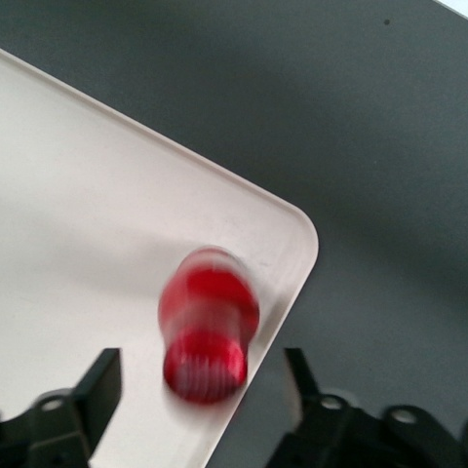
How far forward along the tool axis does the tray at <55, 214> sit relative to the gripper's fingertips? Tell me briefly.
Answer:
About 14.3 cm, forward only.
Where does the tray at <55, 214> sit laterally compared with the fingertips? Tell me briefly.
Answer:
Approximately 12.0 cm to the left.
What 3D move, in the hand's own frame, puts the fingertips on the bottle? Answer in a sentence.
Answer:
You'd move 0.5 cm to the right, 2.7 cm up and 1.2 cm back.
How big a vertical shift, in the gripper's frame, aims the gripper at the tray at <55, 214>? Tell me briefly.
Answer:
About 5.1 cm up.
